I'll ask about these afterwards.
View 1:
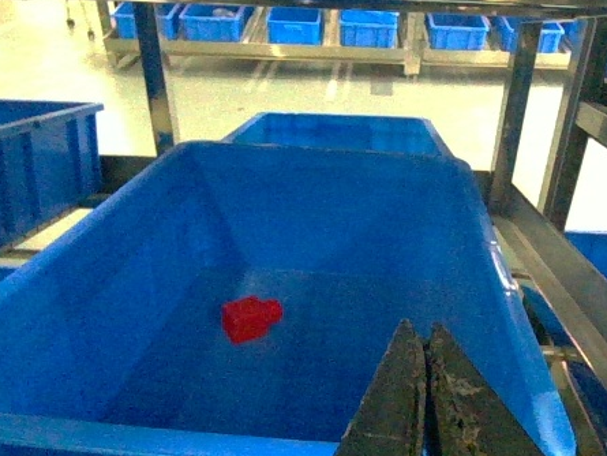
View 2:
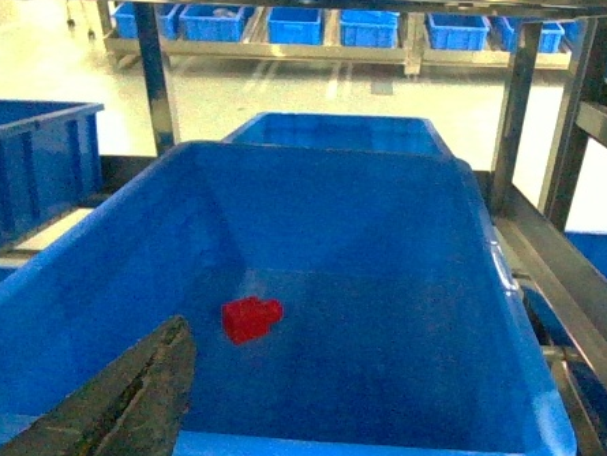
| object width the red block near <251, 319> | 0.04 meters |
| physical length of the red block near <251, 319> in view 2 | 0.07 meters |
